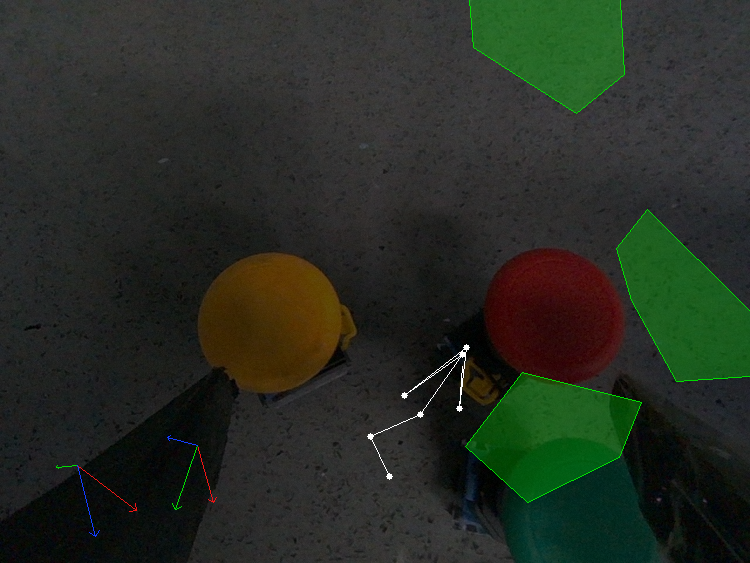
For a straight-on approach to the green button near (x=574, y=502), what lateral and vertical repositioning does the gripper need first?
3.5 cm to the right and 2.3 cm down.

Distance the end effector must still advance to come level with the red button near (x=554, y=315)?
Roughly 2.5 cm.

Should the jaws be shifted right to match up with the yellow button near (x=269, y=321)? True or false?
False.

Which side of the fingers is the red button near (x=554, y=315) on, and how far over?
My estimate is 3.8 cm to the right.

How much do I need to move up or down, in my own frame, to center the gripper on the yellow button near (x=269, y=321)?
Around 0.3 cm up, I think.

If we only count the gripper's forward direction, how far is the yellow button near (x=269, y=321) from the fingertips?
Close to 2.1 cm.

